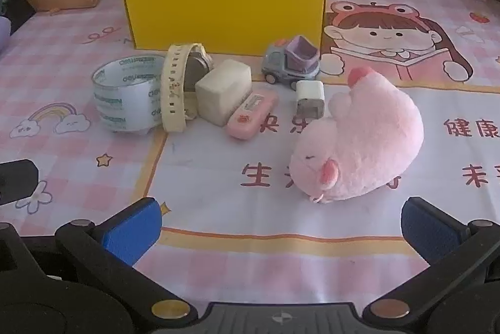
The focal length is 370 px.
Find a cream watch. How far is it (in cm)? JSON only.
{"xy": [180, 84], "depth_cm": 30.6}
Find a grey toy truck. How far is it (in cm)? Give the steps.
Position in the image: (292, 63)
Opposite edges: (261, 71), (318, 54)
Size in the image = sqrt((318 - 261)^2 + (71 - 54)^2) = 59 px
Actual size: about 6.3 cm
Depth = focal length * actual size / size in the image = 370 * 6.3 / 59 = 39.5 cm
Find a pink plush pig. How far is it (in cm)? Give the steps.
Position in the image: (362, 147)
Opposite edges: (311, 201), (402, 91)
Size in the image = sqrt((402 - 311)^2 + (201 - 91)^2) = 143 px
Actual size: about 10.4 cm
Depth = focal length * actual size / size in the image = 370 * 10.4 / 143 = 26.9 cm
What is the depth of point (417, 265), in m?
0.240
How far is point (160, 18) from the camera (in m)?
0.421
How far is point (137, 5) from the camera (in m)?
0.412
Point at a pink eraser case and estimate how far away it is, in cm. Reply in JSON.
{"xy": [251, 113], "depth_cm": 33.5}
